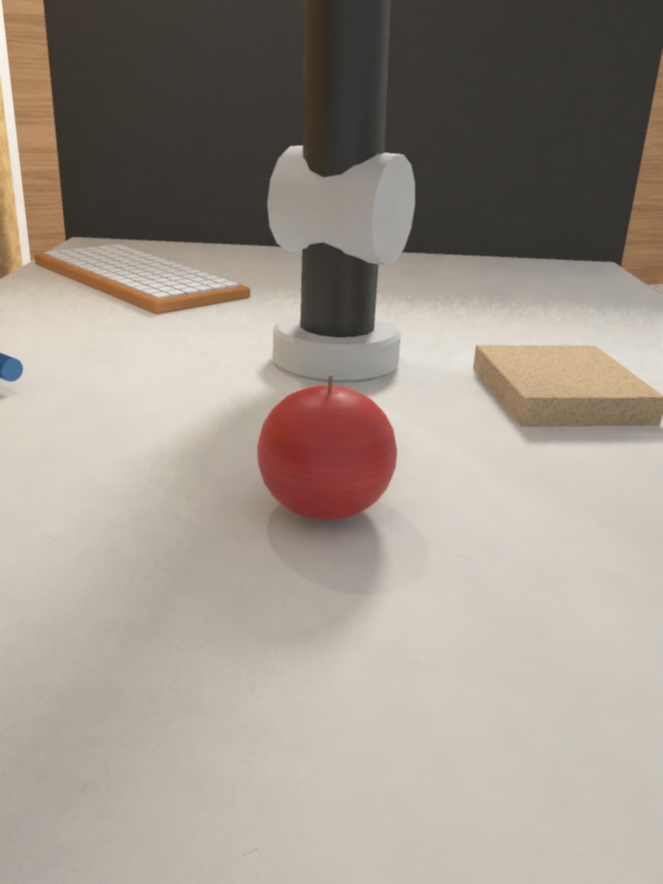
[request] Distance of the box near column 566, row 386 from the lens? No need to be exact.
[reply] about 26 inches
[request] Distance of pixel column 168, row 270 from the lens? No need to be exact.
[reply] about 39 inches
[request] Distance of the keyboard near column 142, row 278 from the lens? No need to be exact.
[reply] about 38 inches
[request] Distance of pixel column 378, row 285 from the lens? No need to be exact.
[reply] about 41 inches
